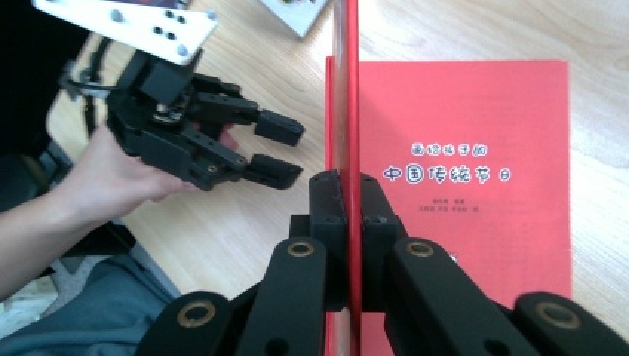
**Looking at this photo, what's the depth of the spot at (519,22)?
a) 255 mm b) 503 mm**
a

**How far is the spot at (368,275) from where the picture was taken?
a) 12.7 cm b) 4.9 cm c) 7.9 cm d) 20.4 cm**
c

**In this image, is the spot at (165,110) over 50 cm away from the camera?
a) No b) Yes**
a

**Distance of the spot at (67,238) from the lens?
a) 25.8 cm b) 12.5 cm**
a

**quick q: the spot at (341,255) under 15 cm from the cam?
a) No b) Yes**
b

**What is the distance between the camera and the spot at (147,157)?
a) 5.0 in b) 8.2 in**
b

